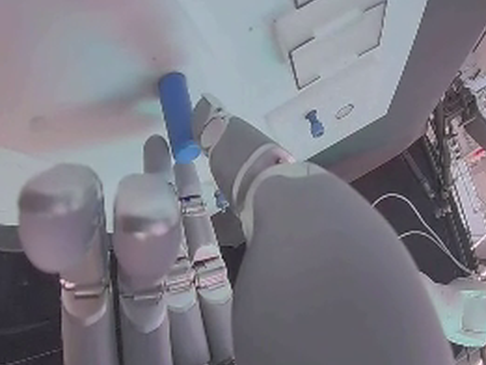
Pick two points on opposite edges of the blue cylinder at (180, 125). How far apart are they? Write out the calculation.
Real span ≈ 4.1 cm
Edge pixels: (169, 73), (188, 160)
Span in the image = √((188 - 169)² + (160 - 73)²) = 89 px
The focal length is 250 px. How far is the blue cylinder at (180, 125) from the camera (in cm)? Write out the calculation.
Distance = focal length × real span / span in the image = 250 × 4.1 / 89 = 11.5 cm
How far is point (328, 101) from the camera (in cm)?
23.3
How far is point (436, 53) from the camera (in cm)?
23.4
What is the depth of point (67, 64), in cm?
9.3
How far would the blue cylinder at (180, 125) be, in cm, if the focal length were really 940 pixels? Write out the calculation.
Distance = focal length × real span / span in the image = 940 × 4.1 / 89 = 43.3 cm
